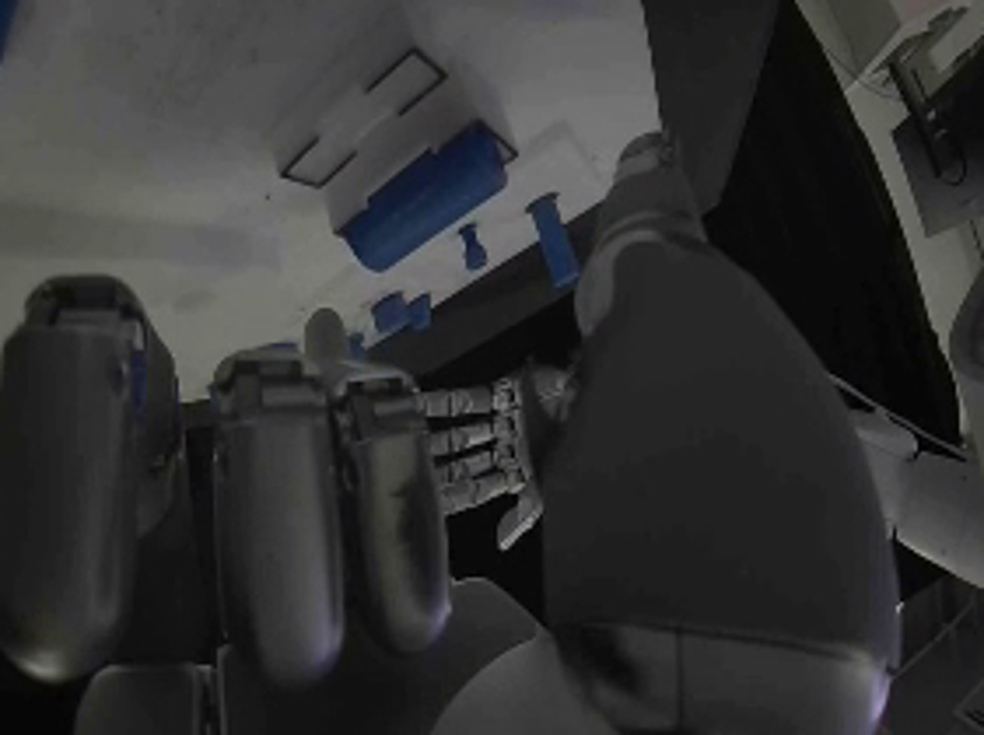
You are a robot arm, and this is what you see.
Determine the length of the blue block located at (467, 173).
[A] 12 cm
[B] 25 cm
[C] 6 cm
[C] 6 cm
